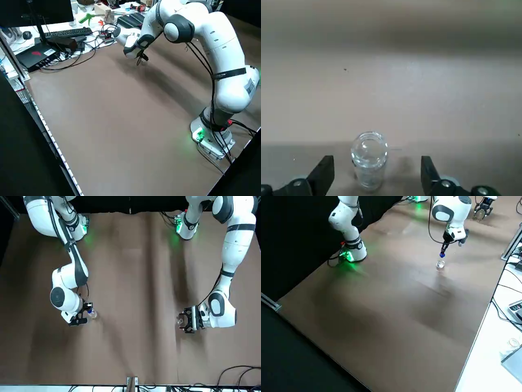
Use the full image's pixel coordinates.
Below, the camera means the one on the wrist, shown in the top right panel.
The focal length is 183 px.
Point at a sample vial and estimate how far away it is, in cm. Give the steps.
Pixel: (370, 163)
Opposite edges: (351, 159), (386, 162)
Apparent size = √((386 - 351)² + (162 - 159)²) = 35 px
Physical size ≈ 2.6 cm
Distance from the camera = focal length · physical size / apparent size = 183 · 2.6 / 35 = 13.6 cm
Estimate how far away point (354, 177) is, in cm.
17.5
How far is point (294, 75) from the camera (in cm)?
24.0
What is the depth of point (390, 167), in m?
0.18
